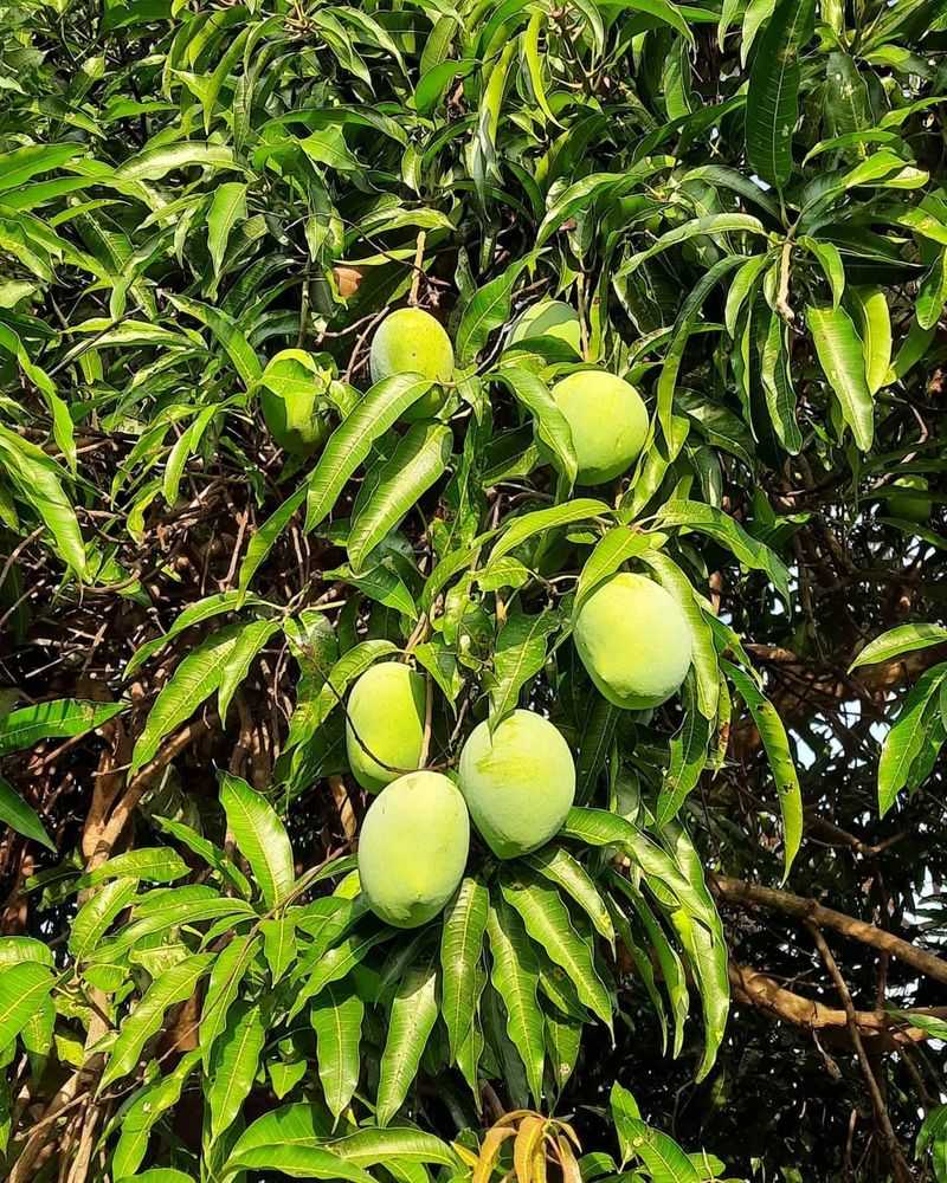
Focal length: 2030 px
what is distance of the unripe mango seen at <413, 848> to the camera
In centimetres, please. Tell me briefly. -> The distance between the lens and the unripe mango seen at <413, 848> is 139.1 cm.
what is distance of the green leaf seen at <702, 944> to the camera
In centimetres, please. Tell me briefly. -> The distance between the lens and the green leaf seen at <702, 944> is 154.5 cm.
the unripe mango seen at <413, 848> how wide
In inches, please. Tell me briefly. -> To grasp the unripe mango seen at <413, 848>, the gripper must open about 3.0 in.
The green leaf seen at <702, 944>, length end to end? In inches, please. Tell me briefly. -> Taking its longest dimension, the green leaf seen at <702, 944> measures about 7.7 in.
